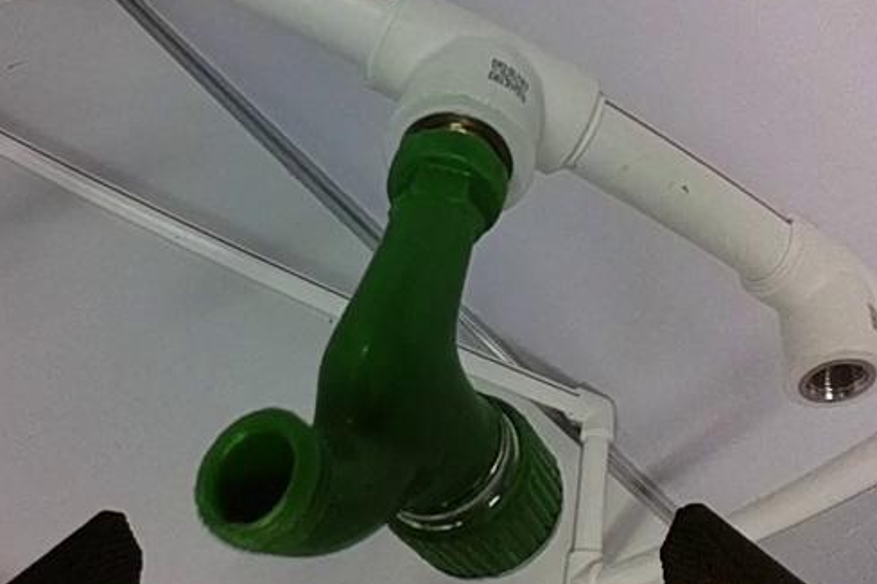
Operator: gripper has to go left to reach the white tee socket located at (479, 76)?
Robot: No
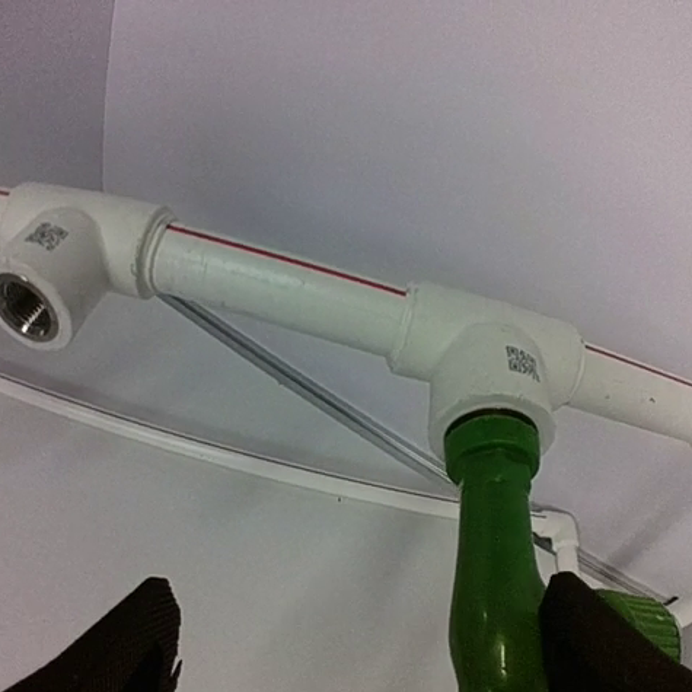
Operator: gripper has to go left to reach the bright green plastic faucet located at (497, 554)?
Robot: No
